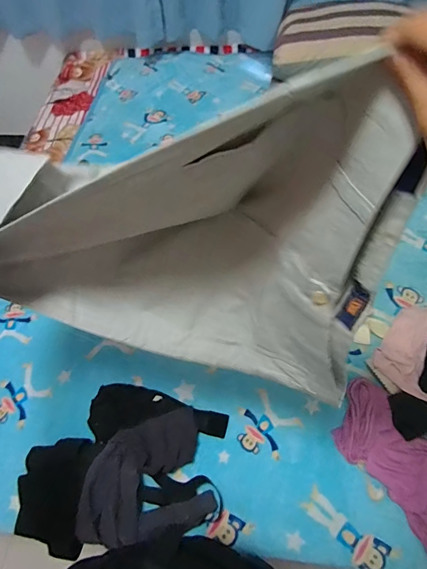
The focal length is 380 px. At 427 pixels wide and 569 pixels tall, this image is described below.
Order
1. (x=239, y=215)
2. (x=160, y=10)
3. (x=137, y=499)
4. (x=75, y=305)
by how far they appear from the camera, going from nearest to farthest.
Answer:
1. (x=239, y=215)
2. (x=75, y=305)
3. (x=137, y=499)
4. (x=160, y=10)

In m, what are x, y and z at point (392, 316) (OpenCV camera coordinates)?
(0.497, 0.089, 1.053)

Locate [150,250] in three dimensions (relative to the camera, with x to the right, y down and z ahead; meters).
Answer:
(-0.096, -0.052, 0.585)

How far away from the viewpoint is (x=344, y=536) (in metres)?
0.806

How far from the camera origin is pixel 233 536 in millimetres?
821

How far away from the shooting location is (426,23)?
8.09 inches

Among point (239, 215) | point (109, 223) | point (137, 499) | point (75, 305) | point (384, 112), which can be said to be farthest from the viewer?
point (137, 499)

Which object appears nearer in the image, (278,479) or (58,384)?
(278,479)

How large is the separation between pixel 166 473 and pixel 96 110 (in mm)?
1466

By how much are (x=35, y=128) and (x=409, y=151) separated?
172.4cm

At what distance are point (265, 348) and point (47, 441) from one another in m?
0.678

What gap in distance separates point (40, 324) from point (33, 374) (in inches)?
5.93

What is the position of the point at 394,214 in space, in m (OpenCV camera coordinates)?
(0.144, -0.055, 0.302)

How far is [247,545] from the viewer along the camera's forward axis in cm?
81.2

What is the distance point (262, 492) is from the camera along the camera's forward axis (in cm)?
86.2

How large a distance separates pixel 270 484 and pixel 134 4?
188.9 cm

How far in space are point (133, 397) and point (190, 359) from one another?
0.401 metres

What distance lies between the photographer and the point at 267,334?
550mm

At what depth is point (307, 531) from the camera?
81.5cm

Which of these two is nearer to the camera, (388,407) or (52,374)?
(388,407)

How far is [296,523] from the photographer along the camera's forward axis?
32.48 inches

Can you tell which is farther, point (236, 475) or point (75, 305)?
point (236, 475)

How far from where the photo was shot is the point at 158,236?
0.577m
